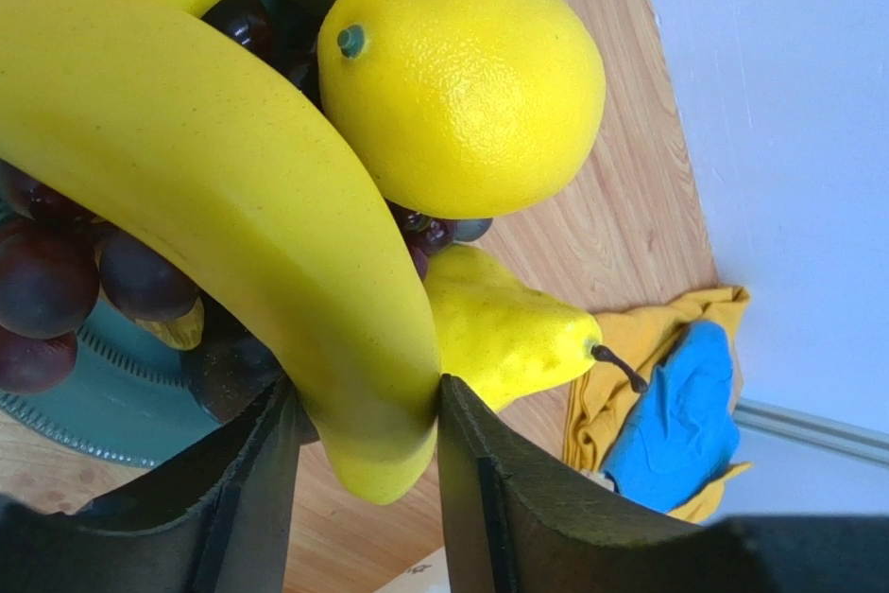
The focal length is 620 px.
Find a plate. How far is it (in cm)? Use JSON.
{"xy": [121, 411], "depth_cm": 19.0}
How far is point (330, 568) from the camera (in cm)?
29.8
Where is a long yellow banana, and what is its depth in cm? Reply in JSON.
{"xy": [75, 76], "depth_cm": 8.6}
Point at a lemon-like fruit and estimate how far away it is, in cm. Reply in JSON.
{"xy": [457, 50], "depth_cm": 12.9}
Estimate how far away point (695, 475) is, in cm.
60.6
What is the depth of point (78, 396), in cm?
18.0
